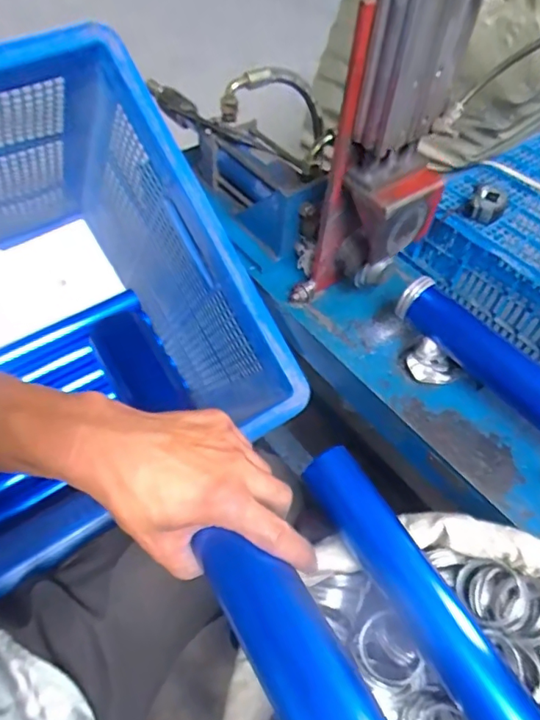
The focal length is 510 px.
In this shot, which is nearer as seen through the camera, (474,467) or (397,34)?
(397,34)

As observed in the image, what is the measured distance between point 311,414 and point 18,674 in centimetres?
72.3

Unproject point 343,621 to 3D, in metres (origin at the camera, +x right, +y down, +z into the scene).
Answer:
(0.068, 0.242, 0.457)

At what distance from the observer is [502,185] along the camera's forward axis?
1.081 m

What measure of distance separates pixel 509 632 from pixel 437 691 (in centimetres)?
8.3

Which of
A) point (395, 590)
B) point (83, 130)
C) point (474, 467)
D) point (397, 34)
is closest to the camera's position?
point (397, 34)

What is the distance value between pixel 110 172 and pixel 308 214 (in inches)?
17.33

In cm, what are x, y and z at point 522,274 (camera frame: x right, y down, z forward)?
(45.8, -15.3, 95.5)

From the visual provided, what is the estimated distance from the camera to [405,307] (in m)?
0.598

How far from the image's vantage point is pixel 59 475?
288 mm

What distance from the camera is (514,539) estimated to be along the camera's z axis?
46.2 cm

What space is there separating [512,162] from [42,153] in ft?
3.174

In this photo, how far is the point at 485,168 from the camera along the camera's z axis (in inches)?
44.16

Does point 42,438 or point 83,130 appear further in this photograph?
point 83,130

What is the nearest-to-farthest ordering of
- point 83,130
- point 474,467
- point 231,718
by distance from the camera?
point 231,718 → point 474,467 → point 83,130

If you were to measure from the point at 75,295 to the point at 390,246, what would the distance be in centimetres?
84.5

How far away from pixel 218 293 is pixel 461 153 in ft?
2.026

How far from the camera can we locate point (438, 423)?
1.867 ft

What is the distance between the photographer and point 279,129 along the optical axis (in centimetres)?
80.9

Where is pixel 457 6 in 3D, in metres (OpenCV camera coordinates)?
(0.149, -0.281, 0.431)

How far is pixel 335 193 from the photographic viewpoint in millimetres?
561

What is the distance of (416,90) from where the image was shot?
46.8 centimetres
